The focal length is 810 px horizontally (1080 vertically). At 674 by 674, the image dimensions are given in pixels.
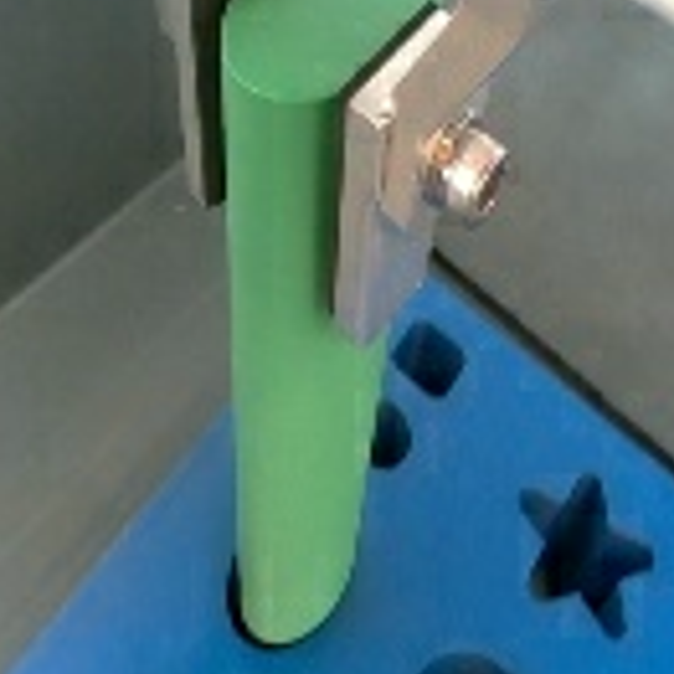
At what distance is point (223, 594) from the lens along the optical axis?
24.0 cm

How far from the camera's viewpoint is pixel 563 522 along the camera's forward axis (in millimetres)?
288

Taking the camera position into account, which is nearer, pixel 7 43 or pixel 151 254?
pixel 7 43

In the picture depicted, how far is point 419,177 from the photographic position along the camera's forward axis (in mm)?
118

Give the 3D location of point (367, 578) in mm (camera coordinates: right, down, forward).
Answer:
(9, 57, 251)

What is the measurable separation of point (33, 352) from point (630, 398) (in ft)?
0.838

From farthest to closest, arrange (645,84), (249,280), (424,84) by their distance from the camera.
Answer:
1. (645,84)
2. (249,280)
3. (424,84)

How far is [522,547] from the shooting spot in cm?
26.6

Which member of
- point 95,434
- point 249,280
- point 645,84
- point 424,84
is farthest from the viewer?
point 645,84

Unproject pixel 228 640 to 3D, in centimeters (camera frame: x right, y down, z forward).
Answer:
(-3.2, 6.8, 23.3)

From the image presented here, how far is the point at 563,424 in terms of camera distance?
29.3cm

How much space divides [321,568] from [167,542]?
0.058m

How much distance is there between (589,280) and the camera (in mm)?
363

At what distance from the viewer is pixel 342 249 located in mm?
132

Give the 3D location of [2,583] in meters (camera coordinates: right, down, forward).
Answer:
(-0.122, 0.068, 0.279)

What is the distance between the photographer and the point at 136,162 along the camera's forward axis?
37.7 centimetres

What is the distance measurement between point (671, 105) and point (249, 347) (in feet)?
0.843

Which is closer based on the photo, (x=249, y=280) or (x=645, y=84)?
(x=249, y=280)

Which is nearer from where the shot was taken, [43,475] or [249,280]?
[249,280]

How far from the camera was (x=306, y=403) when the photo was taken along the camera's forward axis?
6.43 inches

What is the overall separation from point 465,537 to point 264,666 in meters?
0.074

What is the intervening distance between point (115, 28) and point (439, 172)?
0.268 m

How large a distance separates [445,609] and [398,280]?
5.23 inches
